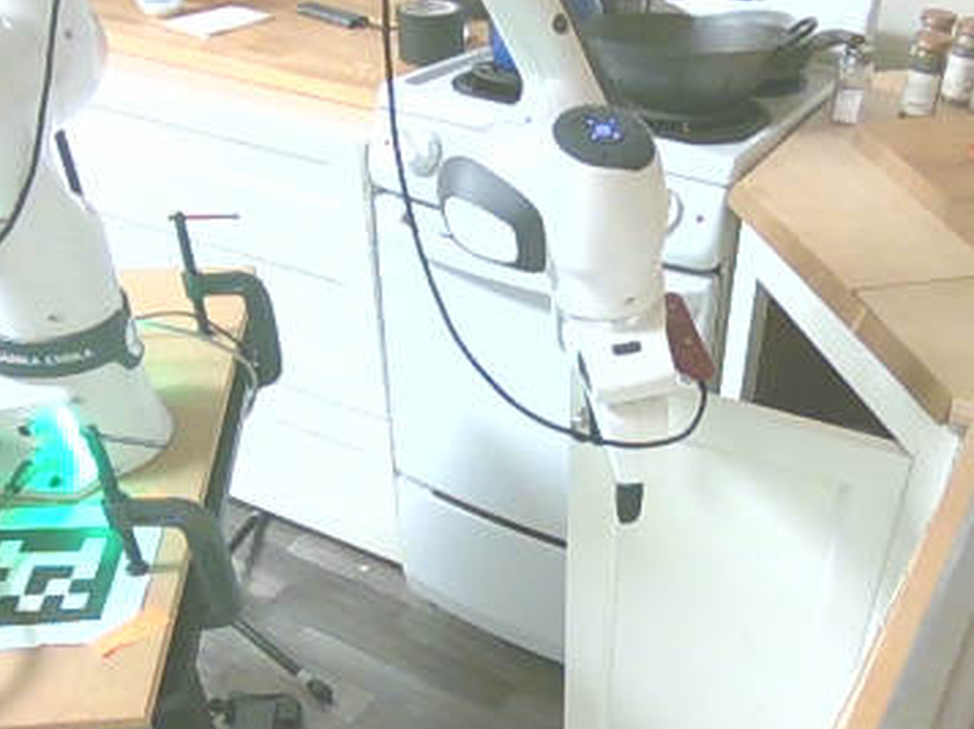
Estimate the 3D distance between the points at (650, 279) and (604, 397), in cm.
9.2
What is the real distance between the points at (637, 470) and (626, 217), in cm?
19.6
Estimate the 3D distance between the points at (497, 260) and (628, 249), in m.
0.102
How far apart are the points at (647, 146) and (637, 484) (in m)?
0.291
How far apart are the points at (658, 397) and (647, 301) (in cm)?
7.0
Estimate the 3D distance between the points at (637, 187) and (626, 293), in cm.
8.4
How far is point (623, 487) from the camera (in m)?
0.894
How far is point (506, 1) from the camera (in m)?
0.777
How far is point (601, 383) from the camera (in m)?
0.771
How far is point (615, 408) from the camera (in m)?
0.787
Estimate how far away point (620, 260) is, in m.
0.742
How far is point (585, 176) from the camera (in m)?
0.704
